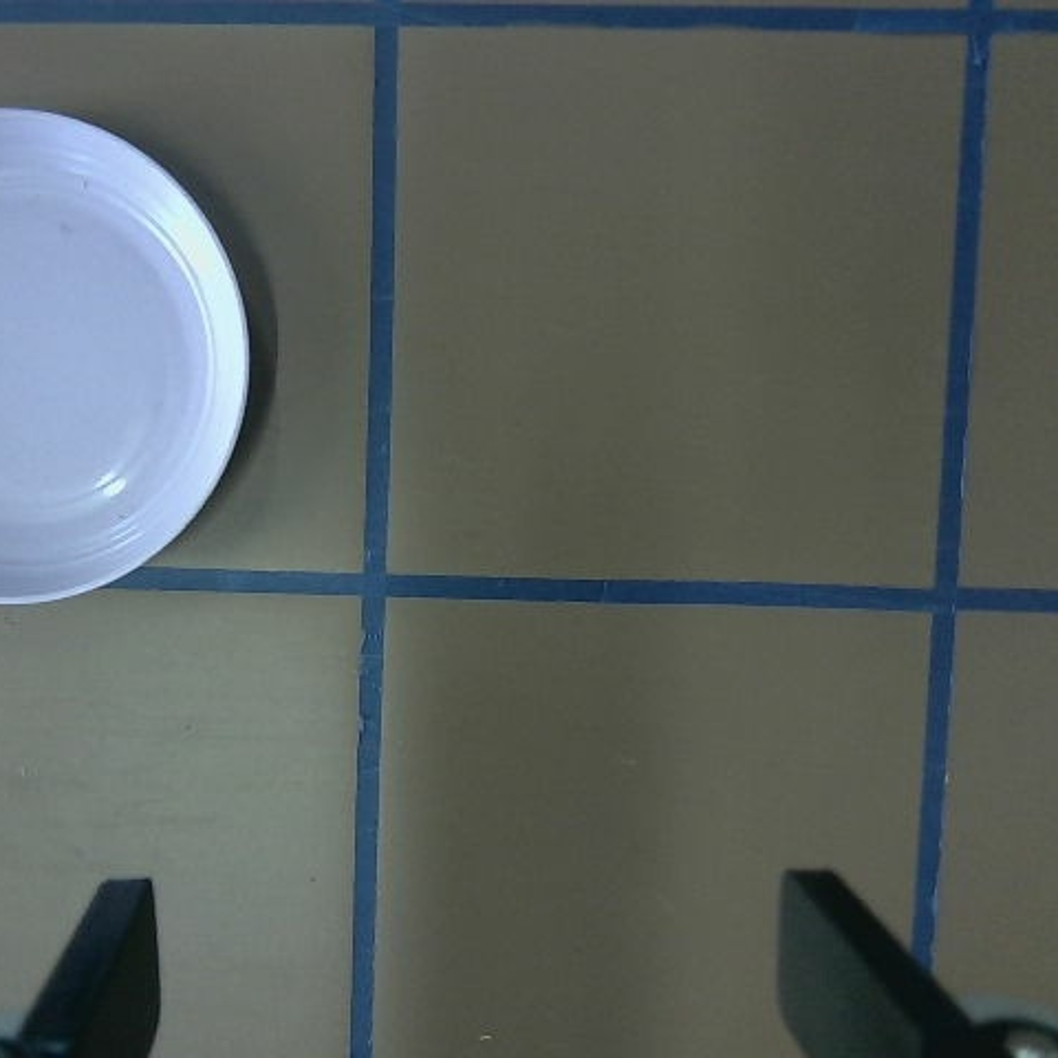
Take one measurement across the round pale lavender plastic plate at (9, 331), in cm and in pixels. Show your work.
Actual size ≈ 19.7 cm
Opposite edges: (7, 111), (7, 600)
Apparent size = 600 - 111 = 489 px
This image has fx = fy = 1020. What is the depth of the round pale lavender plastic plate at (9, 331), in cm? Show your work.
Depth = focal length · actual size / apparent size = 1020 · 19.7 / 489 = 41.1 cm
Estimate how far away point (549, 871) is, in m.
0.44
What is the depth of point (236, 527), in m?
0.43
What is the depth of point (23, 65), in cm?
42.9
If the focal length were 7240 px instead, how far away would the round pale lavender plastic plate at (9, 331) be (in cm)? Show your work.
Depth = focal length · actual size / apparent size = 7240 · 19.7 / 489 = 291.7 cm
